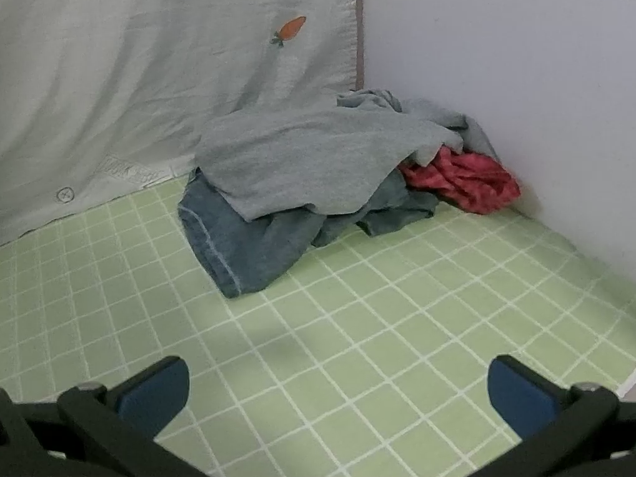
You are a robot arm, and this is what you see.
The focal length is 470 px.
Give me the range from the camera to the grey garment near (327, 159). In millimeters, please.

478 millimeters.

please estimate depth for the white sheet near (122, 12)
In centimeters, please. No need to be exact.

51 centimeters.

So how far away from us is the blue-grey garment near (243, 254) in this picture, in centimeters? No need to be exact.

47 centimeters.

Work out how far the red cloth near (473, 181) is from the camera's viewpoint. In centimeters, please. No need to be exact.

53 centimeters.

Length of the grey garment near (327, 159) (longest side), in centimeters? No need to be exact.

31 centimeters.

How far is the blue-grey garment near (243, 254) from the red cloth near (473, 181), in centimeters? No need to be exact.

28 centimeters.

